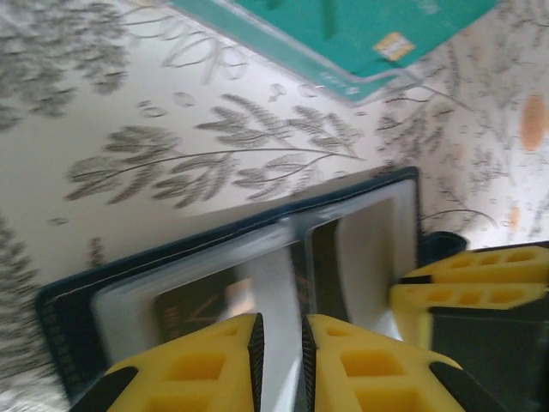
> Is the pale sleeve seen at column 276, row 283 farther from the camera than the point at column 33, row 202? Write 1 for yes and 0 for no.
1
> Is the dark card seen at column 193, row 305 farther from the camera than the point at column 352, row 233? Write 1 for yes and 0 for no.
0
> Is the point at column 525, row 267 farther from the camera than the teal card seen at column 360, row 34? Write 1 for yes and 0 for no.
1
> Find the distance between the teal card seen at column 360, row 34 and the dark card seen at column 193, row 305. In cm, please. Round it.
about 10 cm
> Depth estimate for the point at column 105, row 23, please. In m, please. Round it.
about 0.09 m
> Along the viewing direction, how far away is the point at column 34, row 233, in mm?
about 86 mm
